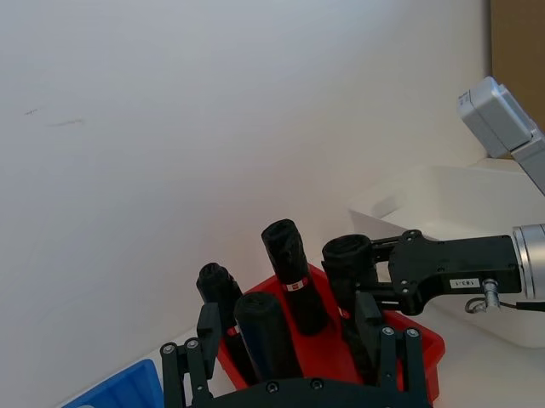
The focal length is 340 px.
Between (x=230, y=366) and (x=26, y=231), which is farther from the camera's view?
(x=26, y=231)

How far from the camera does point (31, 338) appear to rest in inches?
16.95

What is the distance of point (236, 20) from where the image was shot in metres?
0.49

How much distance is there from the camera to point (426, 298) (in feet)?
0.89

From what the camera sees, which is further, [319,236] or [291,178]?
[319,236]

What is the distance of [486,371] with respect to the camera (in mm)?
341

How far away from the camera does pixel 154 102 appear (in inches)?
17.95

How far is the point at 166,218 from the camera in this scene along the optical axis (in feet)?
1.60

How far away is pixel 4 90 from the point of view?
380 mm

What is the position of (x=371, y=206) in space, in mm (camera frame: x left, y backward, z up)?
(-164, -564, -12)

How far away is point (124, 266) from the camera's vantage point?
0.47 meters

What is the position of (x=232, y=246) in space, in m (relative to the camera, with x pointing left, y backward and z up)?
(0.067, -0.548, -0.076)

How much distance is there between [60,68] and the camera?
15.78 inches

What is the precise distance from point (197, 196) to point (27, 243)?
21.9 centimetres

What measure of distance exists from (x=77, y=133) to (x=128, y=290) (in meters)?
0.23

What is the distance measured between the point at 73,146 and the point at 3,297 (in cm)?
20.4

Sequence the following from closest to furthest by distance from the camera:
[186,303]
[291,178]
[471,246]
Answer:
[471,246] → [186,303] → [291,178]

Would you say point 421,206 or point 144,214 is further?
point 421,206

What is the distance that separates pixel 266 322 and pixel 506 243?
20.2 cm

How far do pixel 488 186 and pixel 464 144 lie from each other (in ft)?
1.07

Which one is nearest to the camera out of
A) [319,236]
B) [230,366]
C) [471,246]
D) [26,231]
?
[471,246]

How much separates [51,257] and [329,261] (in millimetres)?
356

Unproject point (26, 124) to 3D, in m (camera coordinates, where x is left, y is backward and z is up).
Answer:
(0.293, -0.394, 0.089)
